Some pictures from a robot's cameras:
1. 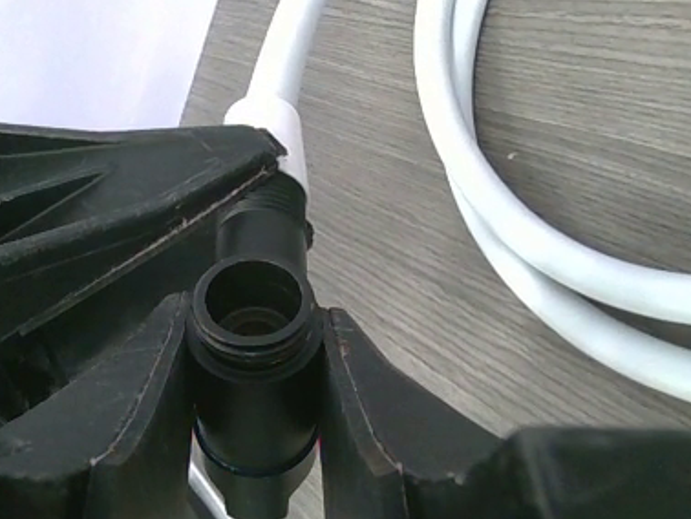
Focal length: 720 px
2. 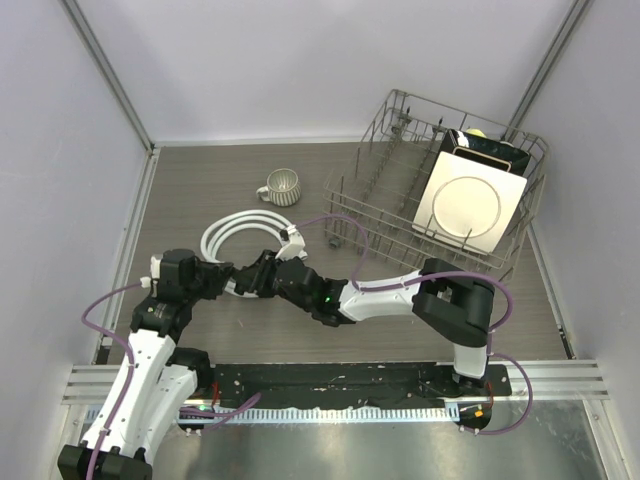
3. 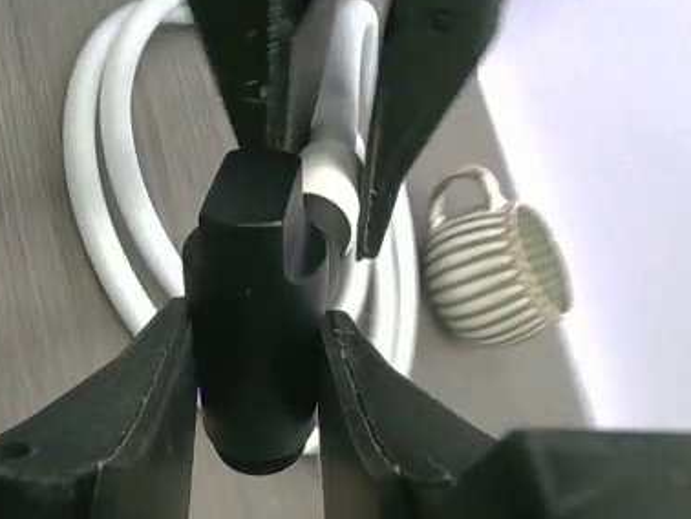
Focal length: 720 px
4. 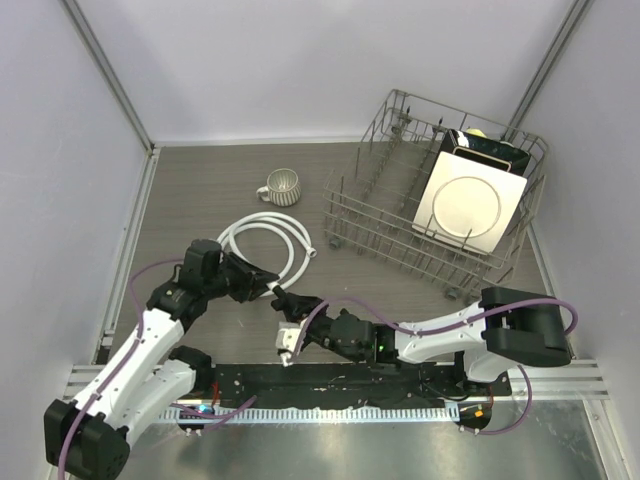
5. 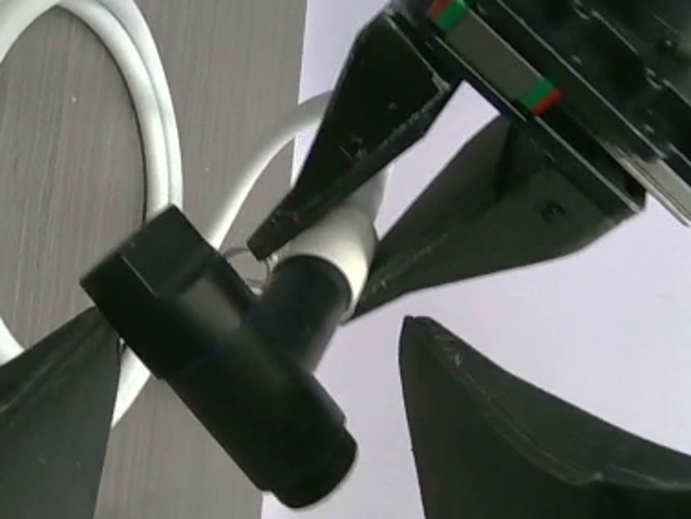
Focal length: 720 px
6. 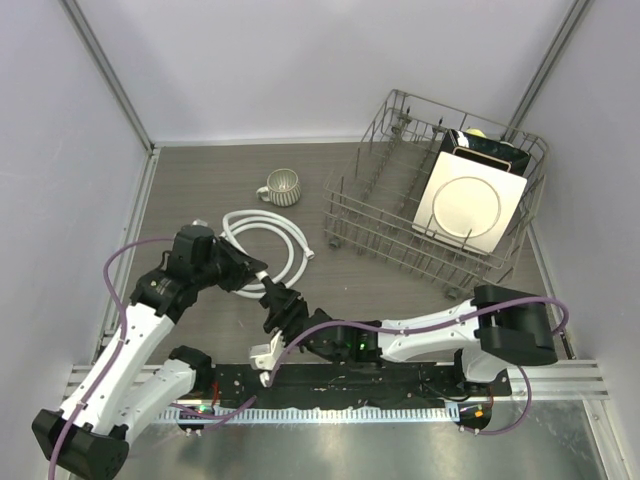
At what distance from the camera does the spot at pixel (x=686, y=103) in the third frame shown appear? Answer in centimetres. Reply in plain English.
I'd say 68.0 cm.
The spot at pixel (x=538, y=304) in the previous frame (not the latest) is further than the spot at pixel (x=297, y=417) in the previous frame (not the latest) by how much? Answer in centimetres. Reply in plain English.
My estimate is 61.0 cm.
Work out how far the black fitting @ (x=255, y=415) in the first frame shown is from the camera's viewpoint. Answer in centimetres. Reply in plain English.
I'd estimate 12.7 cm.
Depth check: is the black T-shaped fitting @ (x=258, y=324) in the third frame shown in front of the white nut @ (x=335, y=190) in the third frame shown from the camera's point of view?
Yes
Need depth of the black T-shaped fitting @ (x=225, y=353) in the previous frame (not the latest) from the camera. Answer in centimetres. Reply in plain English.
Around 13.3 cm.
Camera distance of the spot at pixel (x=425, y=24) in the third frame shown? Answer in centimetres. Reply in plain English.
Estimated at 14.7 cm.
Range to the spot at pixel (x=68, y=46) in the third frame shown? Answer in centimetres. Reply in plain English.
Close to 32.0 cm.
